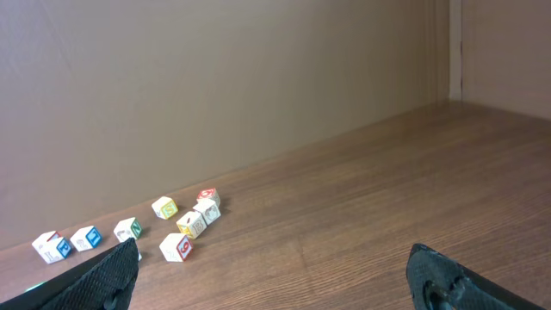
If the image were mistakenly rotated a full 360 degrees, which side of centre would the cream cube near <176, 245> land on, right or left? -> Left.
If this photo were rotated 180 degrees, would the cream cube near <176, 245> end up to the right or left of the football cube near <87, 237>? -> Left.
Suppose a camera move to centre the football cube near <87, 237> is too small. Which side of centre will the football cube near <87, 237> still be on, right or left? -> Left.
